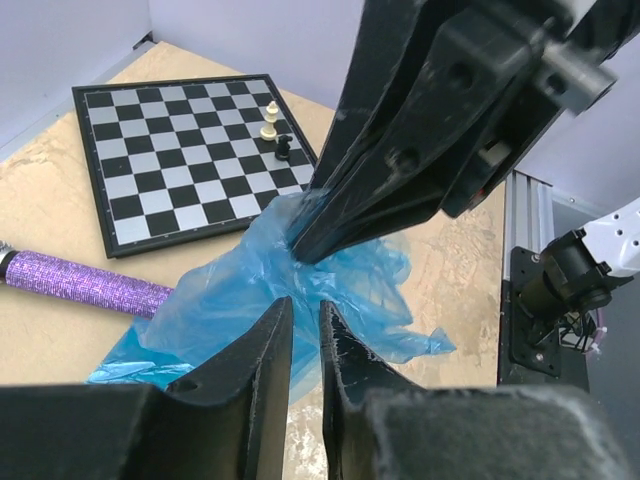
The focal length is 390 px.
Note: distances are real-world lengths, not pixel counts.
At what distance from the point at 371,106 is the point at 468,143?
0.036 metres

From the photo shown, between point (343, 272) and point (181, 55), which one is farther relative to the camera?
point (181, 55)

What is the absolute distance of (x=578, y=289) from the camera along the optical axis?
17.66 inches

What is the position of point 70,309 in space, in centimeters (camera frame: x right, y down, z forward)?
(-28.0, 7.2, 42.1)

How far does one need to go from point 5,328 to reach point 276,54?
58.0 cm

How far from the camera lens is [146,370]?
398mm

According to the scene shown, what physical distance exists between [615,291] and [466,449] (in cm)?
75.2

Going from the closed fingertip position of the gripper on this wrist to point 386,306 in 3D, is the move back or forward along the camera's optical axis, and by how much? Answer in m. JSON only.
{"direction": "forward", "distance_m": 0.051}

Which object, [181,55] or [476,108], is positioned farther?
[181,55]

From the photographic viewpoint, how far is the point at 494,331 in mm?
536

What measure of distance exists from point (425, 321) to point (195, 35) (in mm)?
659

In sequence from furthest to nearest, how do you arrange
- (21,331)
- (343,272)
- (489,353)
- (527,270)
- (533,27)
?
(527,270), (489,353), (21,331), (343,272), (533,27)

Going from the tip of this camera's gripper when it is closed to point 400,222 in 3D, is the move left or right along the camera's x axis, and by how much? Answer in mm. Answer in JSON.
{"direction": "right", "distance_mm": 43}

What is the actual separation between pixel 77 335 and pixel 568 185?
818mm

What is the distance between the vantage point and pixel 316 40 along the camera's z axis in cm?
66.3

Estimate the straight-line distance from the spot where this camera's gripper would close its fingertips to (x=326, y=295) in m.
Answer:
0.035

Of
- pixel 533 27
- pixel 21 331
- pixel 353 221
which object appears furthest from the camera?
pixel 21 331

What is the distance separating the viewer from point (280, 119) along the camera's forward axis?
64.6 centimetres

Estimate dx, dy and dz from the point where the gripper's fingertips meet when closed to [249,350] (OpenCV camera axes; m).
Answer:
(-0.010, 0.002, -0.054)

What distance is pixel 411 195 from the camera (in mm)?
166

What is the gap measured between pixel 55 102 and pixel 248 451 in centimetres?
70.2

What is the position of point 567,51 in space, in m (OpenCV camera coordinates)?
(0.065, -0.052, 0.104)

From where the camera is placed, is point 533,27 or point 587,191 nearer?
point 533,27

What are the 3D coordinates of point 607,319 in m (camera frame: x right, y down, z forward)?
(0.429, 0.116, 0.587)

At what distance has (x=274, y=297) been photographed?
174 millimetres

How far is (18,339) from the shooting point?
393mm

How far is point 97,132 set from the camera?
1.776 feet
